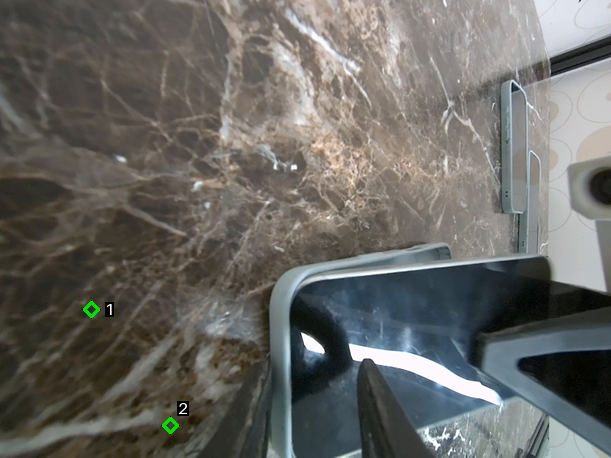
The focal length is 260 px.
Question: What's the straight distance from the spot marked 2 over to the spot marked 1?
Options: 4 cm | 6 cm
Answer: 4 cm

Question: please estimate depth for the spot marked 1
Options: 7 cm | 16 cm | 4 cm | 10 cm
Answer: 7 cm

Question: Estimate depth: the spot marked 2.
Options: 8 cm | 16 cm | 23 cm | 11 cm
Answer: 8 cm

